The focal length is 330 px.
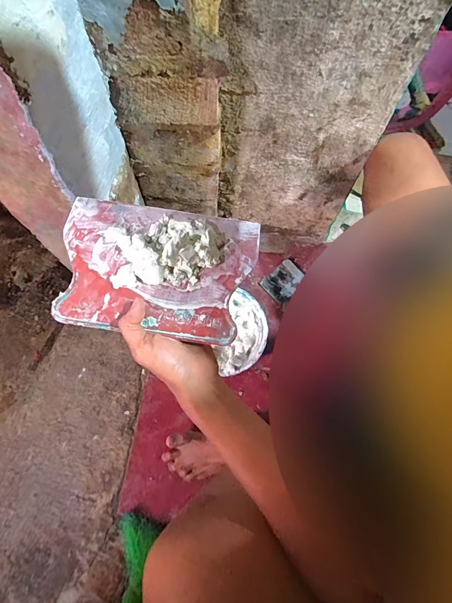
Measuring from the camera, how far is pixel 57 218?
0.487 meters

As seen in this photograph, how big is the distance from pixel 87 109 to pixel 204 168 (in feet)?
0.858

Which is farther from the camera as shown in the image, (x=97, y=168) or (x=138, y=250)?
(x=97, y=168)

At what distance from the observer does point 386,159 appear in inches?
21.83

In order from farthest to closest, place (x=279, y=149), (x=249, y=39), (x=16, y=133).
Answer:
(x=279, y=149) → (x=249, y=39) → (x=16, y=133)

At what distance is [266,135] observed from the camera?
579 millimetres

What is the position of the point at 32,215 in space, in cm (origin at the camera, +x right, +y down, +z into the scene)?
(-30.8, -13.9, 48.4)

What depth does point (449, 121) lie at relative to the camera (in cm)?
121.4

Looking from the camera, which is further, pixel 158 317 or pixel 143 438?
pixel 143 438

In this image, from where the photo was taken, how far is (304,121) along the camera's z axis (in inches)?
21.47

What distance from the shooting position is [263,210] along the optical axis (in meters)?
0.804

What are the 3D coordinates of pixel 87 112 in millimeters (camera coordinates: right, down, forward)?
(-191, -260, 400)

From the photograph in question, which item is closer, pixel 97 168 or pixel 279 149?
pixel 97 168

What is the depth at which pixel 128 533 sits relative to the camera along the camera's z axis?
64.9 centimetres

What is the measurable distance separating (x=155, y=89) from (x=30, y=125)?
0.216m

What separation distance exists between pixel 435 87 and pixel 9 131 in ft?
4.088

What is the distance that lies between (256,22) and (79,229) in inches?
14.55

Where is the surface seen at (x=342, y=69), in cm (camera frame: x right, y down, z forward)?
(17.4, -35.3, 45.3)

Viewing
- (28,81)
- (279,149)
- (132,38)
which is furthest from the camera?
(279,149)

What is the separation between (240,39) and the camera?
0.416 metres

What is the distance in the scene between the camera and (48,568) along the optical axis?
672 millimetres

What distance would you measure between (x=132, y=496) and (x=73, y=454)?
152 mm

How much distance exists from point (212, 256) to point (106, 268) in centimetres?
11.1
